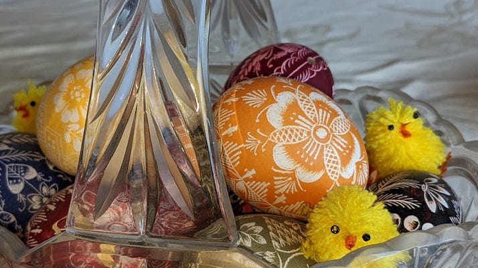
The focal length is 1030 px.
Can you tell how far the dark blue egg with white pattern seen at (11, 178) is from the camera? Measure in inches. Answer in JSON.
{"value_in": 19.6}

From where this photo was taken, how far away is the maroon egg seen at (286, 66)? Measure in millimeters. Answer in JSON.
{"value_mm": 541}

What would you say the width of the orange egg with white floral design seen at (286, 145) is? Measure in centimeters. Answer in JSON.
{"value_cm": 6.2}

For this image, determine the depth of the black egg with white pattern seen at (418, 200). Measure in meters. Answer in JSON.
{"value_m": 0.461}

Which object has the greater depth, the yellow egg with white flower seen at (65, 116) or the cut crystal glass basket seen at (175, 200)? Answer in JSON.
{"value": "yellow egg with white flower"}

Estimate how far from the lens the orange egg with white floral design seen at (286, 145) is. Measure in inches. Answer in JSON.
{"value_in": 18.6}

